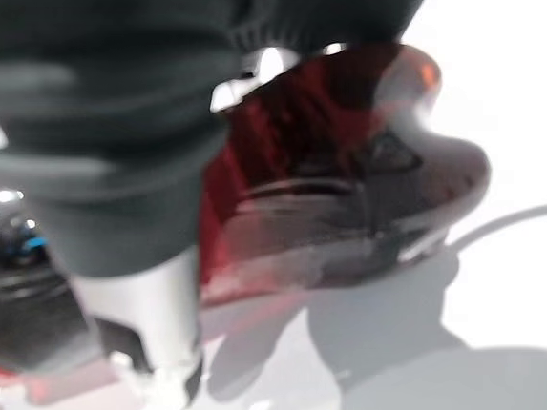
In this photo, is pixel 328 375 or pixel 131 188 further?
pixel 328 375

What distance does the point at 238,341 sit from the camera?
147mm

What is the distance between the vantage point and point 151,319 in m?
0.07

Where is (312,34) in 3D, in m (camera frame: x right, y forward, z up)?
(0.012, 0.098, 0.053)

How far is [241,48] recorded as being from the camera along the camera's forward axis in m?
0.08

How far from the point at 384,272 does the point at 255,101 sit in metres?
0.08

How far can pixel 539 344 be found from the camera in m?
0.12

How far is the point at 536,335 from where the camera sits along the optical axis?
120mm

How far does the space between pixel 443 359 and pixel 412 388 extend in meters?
0.02

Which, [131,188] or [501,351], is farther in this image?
[501,351]

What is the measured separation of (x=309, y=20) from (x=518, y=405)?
15.1cm

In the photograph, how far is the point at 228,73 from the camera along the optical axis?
0.190 feet

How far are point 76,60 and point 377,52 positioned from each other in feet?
0.27

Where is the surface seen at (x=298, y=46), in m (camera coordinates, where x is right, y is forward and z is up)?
(0.007, 0.094, 0.048)

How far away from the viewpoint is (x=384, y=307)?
0.14m

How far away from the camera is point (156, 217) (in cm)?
5.9

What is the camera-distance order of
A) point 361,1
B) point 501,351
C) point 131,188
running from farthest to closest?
point 501,351 > point 361,1 > point 131,188

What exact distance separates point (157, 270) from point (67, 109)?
0.04 meters

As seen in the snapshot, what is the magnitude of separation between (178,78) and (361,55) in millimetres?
65

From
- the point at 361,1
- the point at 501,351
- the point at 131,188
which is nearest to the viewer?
the point at 131,188

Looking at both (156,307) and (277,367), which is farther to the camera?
(277,367)

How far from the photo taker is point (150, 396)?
9.1 centimetres

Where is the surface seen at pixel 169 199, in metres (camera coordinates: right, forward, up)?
(-0.021, 0.059, 0.001)
